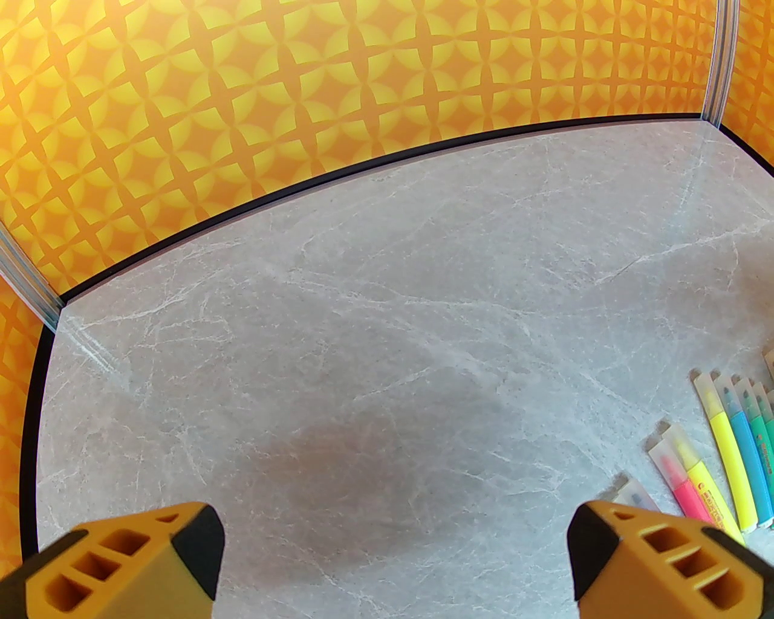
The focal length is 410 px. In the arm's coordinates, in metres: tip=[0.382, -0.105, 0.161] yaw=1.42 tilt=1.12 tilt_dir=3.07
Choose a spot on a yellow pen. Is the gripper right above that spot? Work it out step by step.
Yellow pen: pixel (713, 409)
Spot straight below the gripper: (409, 554)
Gap right in the image ≈ 0.232 m
Gap up in the image ≈ 0.053 m
Image right, in the arm's axes = (cos(yaw), sin(yaw)) = (cos(1.42), sin(1.42)) = (0.150, 0.989)
Image up, in the arm's axes = (-sin(yaw), cos(yaw)) = (-0.989, 0.150)
Move = gap right · image right + gap up · image up = 0.232 · (0.150, 0.989) + 0.053 · (-0.989, 0.150) = (-0.018, 0.237) m
New position = tip + move = (0.382, -0.105) + (-0.018, 0.237) = (0.364, 0.132) m
Distance to move = √((-0.018)² + 0.237²) = 0.238 m
Lined up (within 0.02 m)? 0.238 ≥ 0.02, so no
